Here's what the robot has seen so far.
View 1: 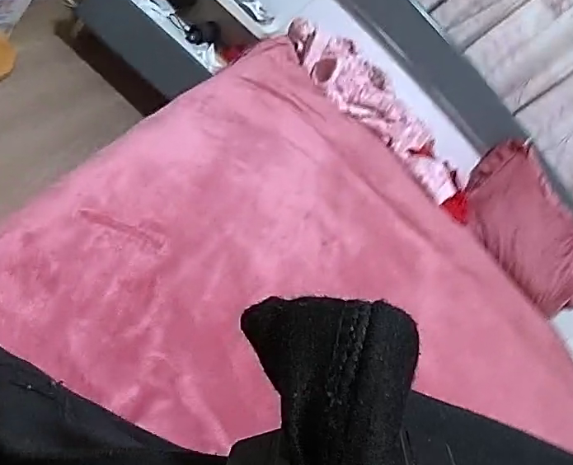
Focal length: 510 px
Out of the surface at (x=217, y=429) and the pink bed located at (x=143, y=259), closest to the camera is the surface at (x=217, y=429).
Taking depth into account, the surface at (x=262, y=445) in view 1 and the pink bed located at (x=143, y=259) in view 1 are 25.5 cm apart.
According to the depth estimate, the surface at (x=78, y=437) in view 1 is 17.7 cm from the camera.
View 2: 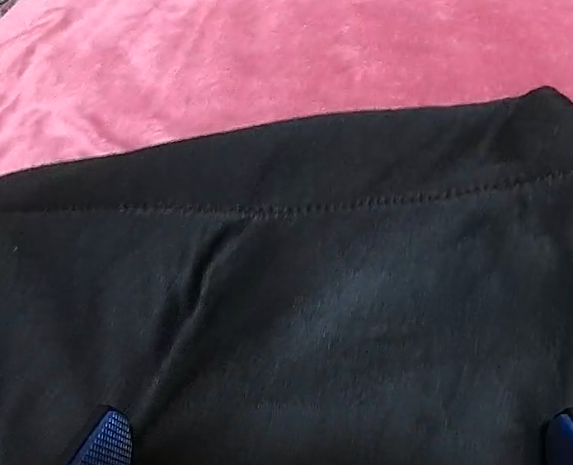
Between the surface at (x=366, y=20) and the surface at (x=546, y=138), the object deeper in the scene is the surface at (x=366, y=20).
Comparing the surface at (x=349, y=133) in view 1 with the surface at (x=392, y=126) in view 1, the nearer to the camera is the surface at (x=349, y=133) in view 1.
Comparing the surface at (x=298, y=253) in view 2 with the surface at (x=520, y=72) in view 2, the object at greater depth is the surface at (x=520, y=72) in view 2.
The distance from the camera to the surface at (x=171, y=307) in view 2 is 11.9 cm.
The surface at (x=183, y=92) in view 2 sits 20.6 cm from the camera.
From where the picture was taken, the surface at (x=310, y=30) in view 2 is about 23.0 cm away.
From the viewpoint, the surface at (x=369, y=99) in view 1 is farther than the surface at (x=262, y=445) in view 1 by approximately 133.5 cm.
